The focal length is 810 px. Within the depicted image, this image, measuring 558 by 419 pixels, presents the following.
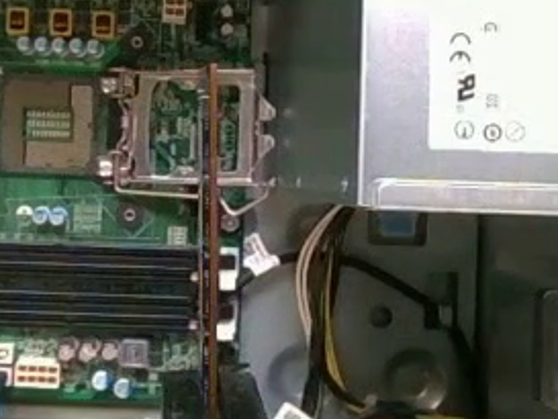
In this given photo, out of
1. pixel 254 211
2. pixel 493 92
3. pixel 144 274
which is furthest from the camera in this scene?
pixel 254 211

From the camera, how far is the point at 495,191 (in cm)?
22.3

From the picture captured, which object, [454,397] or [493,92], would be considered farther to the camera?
[454,397]

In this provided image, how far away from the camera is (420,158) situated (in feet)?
0.717

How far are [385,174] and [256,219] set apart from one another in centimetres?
15.4

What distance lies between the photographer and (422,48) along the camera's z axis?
0.217 m

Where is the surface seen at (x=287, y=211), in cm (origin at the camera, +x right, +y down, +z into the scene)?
(0.3, 0.1, 36.8)

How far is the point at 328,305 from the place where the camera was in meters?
0.364

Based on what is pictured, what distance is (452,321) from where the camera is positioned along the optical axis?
1.251 ft

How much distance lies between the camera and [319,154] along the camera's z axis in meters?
0.258

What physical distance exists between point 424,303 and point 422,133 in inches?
6.82

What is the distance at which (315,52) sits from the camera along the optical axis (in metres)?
0.269

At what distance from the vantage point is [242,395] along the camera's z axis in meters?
0.157

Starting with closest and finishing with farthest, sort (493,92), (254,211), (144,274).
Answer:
(493,92)
(144,274)
(254,211)

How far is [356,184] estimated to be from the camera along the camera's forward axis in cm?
21.7

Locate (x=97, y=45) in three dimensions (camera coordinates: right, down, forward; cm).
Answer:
(-7.7, -6.9, 33.2)

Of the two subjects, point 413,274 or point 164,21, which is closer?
point 164,21

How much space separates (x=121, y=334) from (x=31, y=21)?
0.459 ft

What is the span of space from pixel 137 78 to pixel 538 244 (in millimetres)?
171

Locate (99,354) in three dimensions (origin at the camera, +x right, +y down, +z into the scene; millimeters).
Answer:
(-77, 62, 341)

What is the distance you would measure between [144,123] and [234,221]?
0.058 metres

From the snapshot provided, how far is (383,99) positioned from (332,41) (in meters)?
0.040

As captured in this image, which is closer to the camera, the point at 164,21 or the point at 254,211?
the point at 164,21
